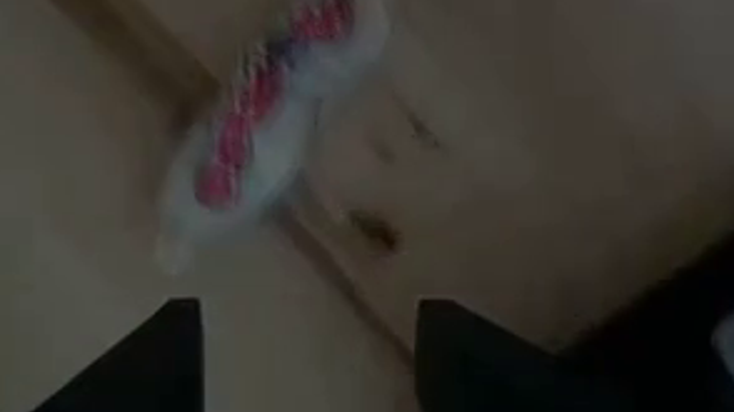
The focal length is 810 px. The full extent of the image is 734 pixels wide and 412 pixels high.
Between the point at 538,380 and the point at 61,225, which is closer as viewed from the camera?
the point at 538,380

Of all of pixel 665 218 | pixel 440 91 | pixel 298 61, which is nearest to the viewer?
pixel 298 61

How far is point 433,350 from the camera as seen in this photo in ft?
0.334

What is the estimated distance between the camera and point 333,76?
171 millimetres

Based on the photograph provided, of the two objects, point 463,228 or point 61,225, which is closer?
point 61,225

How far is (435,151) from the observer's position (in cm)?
19.0

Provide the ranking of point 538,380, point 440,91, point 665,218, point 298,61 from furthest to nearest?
point 665,218 > point 440,91 > point 298,61 > point 538,380

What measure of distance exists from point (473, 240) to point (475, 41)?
0.048m

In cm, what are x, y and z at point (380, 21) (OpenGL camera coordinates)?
(0.2, 3.9, -17.4)

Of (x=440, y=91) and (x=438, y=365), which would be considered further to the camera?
(x=440, y=91)

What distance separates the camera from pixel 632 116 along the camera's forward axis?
0.650ft

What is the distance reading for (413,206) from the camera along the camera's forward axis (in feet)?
0.638

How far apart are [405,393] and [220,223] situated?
0.240 ft

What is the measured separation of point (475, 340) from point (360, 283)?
0.349ft

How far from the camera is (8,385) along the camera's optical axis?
189mm

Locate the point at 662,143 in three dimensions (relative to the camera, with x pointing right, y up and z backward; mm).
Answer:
(68, 15, -203)

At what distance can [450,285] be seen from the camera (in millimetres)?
205

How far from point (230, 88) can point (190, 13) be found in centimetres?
1.8

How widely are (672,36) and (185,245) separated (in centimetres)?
11.9

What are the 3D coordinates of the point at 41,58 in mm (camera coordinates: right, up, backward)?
(-68, 31, -162)

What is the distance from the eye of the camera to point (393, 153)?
0.188 meters

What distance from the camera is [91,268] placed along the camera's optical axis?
18.2cm

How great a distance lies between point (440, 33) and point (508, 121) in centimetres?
2.7
